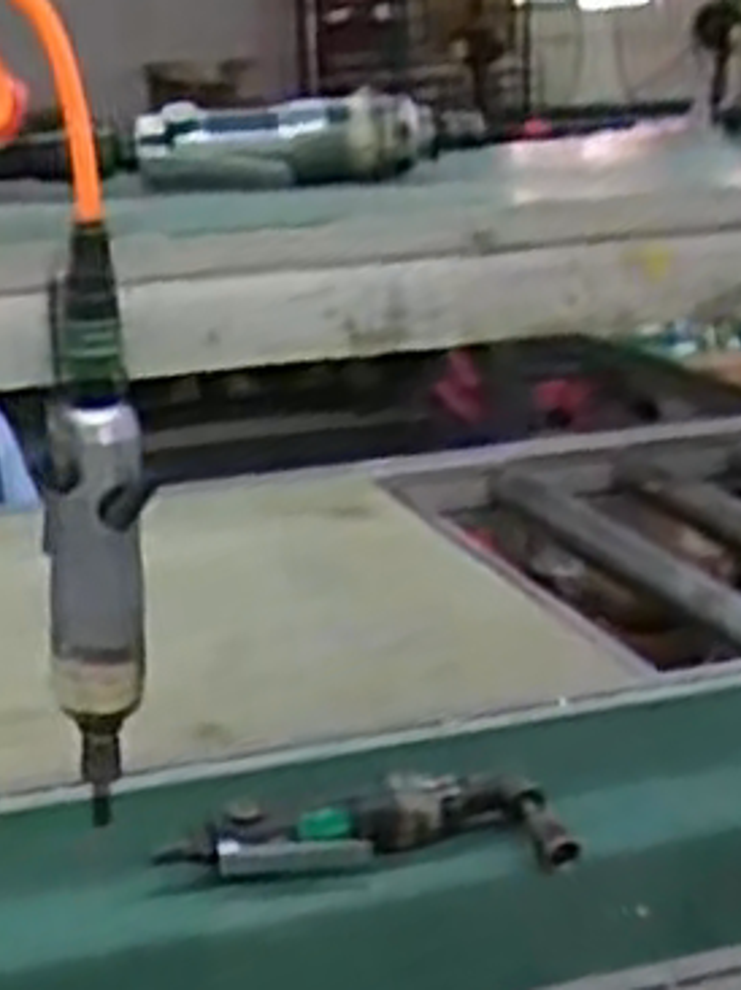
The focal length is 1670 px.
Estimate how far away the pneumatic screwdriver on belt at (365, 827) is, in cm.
99.2
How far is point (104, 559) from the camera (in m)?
0.697
